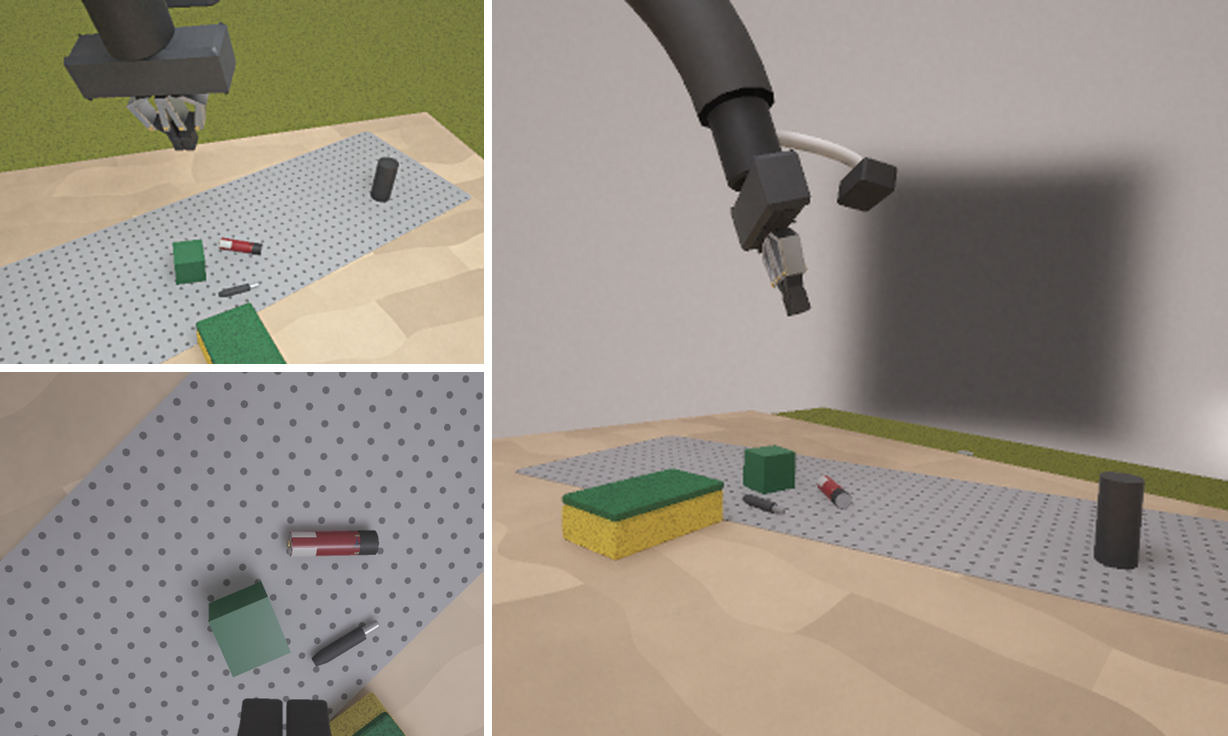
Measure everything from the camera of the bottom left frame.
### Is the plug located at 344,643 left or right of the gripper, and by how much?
Right 36 mm

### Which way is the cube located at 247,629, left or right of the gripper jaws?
Left

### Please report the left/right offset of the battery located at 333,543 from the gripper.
Right 27 mm

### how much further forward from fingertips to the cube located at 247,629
111 mm

